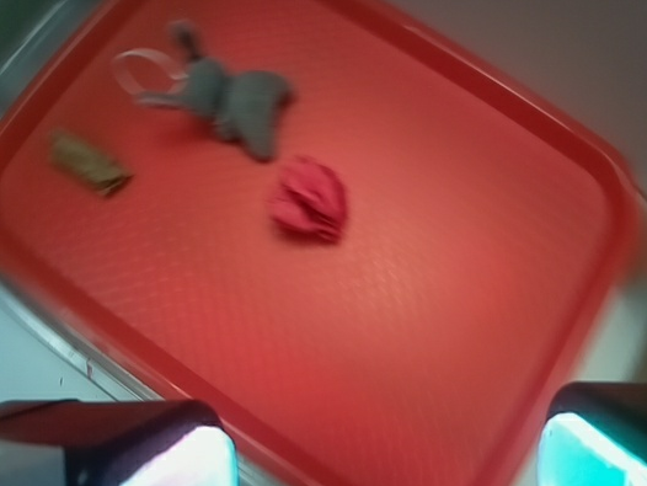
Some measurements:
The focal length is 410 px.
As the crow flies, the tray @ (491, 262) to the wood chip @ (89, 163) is 12 inches.
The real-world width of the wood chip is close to 1 inch.
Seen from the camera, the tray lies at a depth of 11 inches.
